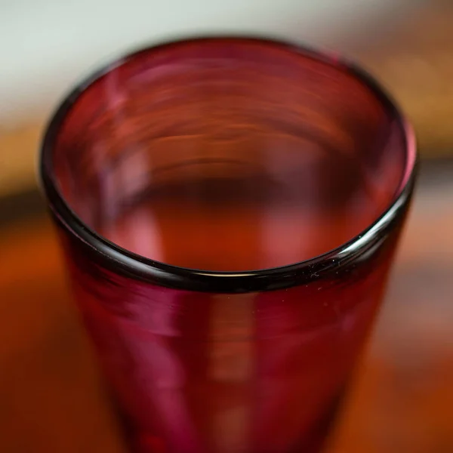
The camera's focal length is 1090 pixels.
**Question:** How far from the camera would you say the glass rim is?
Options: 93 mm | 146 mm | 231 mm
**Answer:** 231 mm

